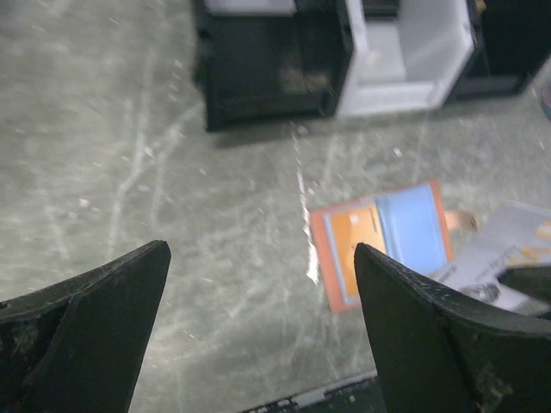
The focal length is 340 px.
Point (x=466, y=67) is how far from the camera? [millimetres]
314
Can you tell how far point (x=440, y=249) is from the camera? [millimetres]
369
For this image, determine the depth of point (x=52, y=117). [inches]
10.6
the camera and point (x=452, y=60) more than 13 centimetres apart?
yes
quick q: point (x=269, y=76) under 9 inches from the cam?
no
